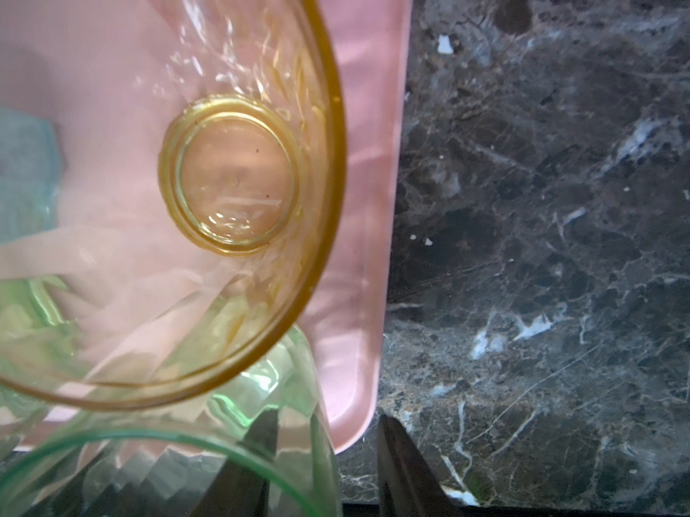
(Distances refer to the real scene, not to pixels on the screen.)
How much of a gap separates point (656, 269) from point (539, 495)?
0.447ft

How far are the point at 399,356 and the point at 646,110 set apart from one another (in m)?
0.153

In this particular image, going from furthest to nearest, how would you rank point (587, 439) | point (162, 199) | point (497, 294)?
point (587, 439) → point (497, 294) → point (162, 199)

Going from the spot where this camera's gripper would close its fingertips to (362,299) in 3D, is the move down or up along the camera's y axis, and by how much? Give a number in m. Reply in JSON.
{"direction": "up", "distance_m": 0.034}

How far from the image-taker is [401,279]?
0.149m

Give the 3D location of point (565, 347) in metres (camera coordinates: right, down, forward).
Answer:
(0.116, 0.044, 0.163)

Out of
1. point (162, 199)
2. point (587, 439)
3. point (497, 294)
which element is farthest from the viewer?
point (587, 439)

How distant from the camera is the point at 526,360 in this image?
0.533ft

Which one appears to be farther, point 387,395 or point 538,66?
point 387,395

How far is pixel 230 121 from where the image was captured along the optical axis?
12.5cm

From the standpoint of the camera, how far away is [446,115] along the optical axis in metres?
0.136

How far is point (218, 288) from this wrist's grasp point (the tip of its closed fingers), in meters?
0.081

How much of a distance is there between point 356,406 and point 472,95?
150mm

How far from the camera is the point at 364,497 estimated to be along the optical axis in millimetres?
171

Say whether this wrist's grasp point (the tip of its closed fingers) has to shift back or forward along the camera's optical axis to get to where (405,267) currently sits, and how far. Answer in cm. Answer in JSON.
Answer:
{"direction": "forward", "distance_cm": 5.5}

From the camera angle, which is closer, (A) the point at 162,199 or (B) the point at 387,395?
(A) the point at 162,199

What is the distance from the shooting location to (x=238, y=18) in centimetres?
11.8

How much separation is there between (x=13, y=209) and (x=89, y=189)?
3.7cm

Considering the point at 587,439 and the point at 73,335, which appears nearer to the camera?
the point at 73,335

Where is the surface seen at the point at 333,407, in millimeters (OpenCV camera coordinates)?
(-7, 76, 155)

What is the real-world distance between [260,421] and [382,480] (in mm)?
37

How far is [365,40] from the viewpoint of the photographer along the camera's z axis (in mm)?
124

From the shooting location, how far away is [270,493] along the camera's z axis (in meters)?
0.079

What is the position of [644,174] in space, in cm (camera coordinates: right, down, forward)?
(13.8, -3.6, 14.8)

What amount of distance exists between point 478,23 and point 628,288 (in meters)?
0.141

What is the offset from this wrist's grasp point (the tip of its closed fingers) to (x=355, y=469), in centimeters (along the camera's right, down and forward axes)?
(1.4, 6.2, 7.5)

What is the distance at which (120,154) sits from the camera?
0.123 m
